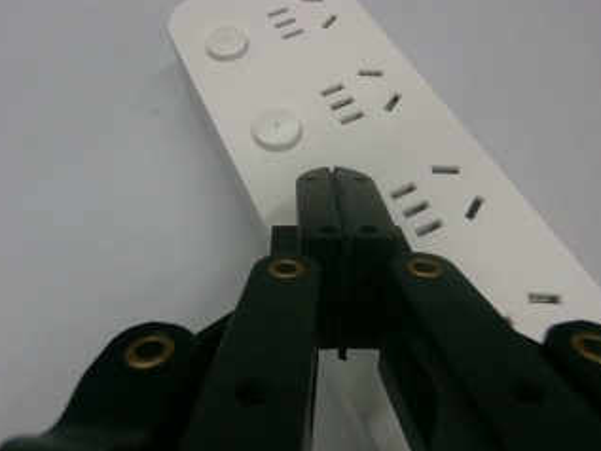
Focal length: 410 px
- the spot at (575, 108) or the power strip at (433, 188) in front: the power strip at (433, 188)
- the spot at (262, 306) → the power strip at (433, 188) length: 6.9 centimetres
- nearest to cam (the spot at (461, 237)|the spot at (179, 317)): the spot at (461, 237)
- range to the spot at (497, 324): 6.2 centimetres
